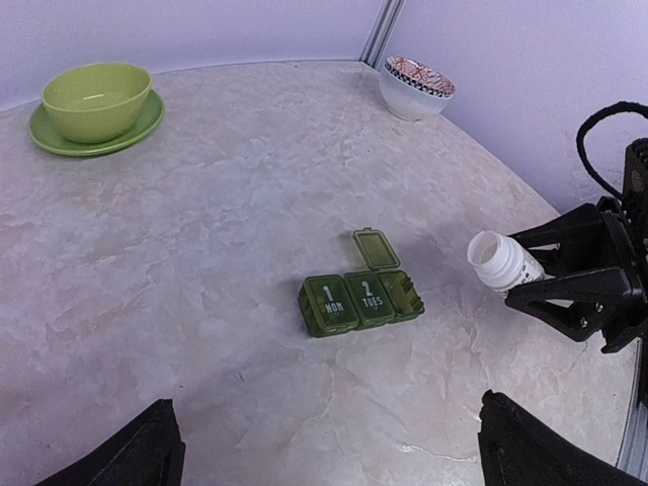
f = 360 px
Swiping the white bottle at (x=504, y=265) away from the gripper: left or right, from the camera's view?
Right
If the matching plate at (x=44, y=134) were dragged vertically to the bottom of the photo, would the bottom-right quarter contain it?
No
Which sideways error, left or right from the camera's view, does the white bottle at (x=504, y=265) have when the gripper is the reference?
Right
If one arm comes in from the left edge of the photo and another from the right, which arm is farther from the matching plate at (x=44, y=134), right or left?
Right
